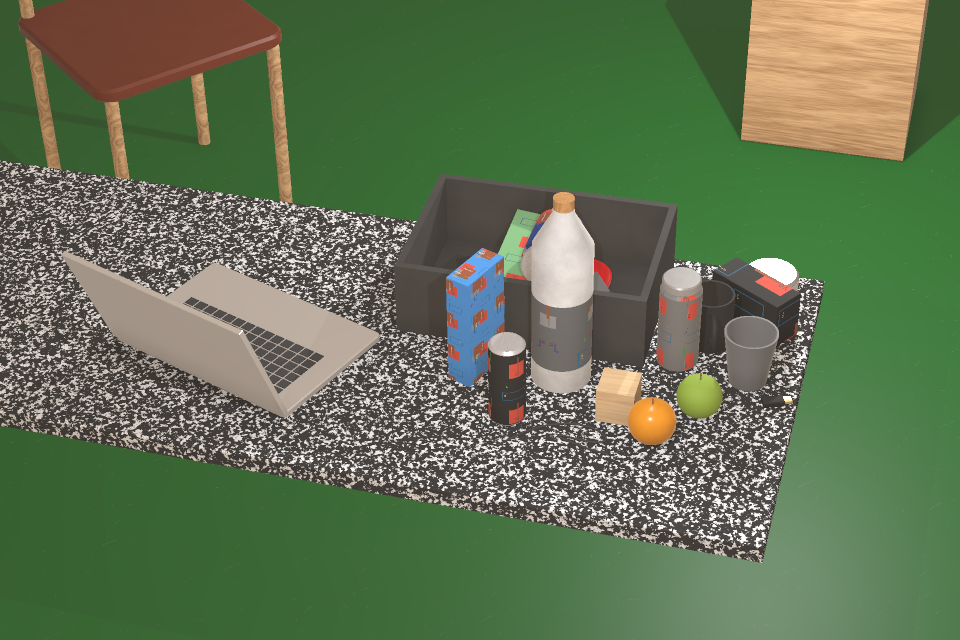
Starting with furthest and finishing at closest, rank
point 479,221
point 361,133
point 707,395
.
point 361,133 → point 479,221 → point 707,395

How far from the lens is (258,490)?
357.0 centimetres

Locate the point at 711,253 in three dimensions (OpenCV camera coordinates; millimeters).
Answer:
(504, -145, 4163)

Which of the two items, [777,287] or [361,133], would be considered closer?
[777,287]

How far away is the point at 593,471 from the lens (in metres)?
2.64

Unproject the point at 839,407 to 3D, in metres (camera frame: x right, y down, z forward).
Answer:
(0.704, 0.171, 3.741)

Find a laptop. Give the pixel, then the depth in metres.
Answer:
(221, 350), 2.665 metres

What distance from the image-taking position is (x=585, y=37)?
4942mm

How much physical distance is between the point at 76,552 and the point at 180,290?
0.71 m

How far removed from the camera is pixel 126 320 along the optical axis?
279.8cm

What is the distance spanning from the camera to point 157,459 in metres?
3.64

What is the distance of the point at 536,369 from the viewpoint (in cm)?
278.0

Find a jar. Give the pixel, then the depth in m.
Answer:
(679, 319), 2.751 m

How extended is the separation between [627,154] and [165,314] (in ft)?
6.60

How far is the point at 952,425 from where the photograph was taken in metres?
3.69

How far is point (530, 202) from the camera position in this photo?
9.872ft

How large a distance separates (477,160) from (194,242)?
57.90 inches

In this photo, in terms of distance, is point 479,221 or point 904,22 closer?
point 479,221

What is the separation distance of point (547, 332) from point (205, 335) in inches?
18.97
